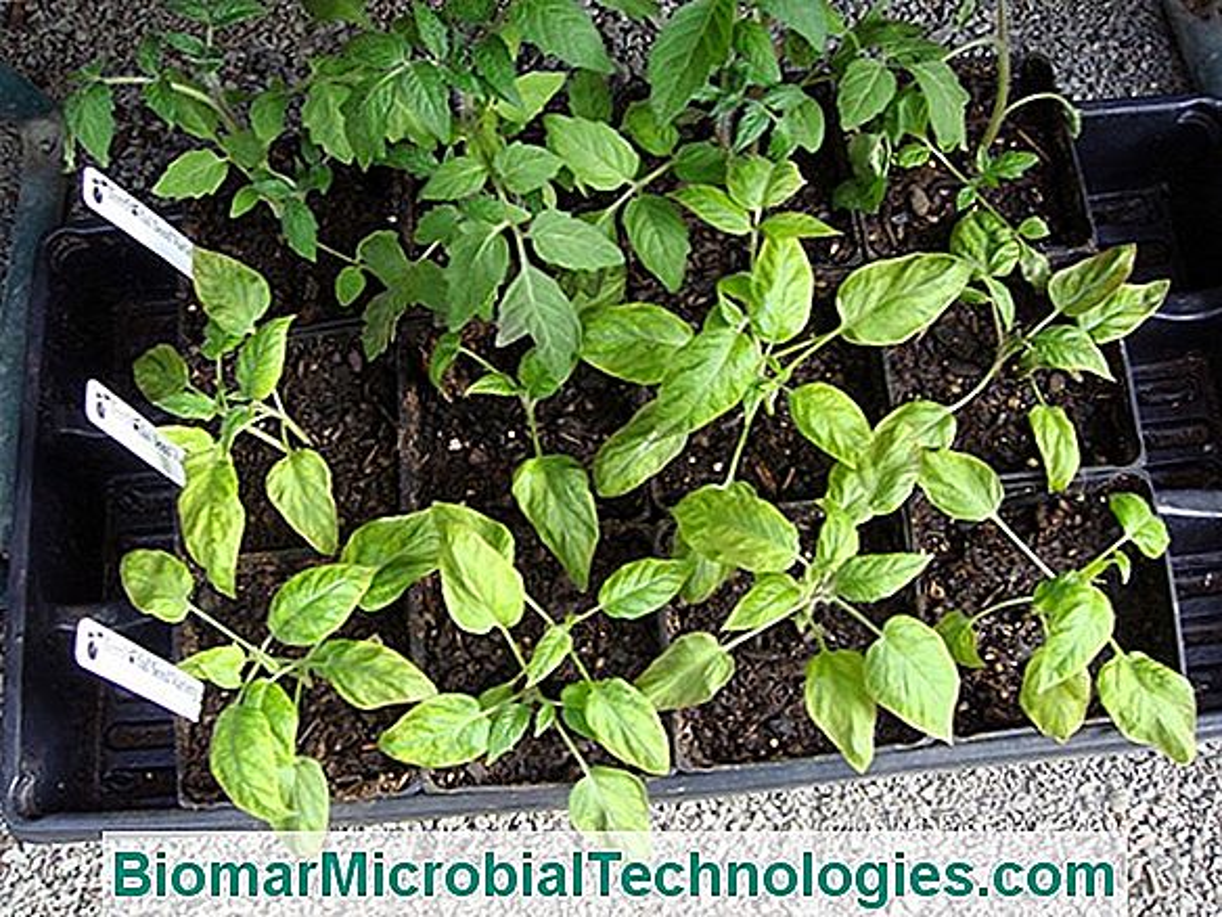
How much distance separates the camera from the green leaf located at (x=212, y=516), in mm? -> around 888 millimetres
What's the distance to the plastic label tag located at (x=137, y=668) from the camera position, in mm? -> around 861 millimetres
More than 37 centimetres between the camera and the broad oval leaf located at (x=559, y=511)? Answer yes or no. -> yes
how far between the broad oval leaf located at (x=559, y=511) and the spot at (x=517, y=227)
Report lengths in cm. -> around 10 centimetres
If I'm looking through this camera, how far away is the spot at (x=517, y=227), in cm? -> around 89 centimetres
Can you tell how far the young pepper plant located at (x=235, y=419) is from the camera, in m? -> around 0.90 metres
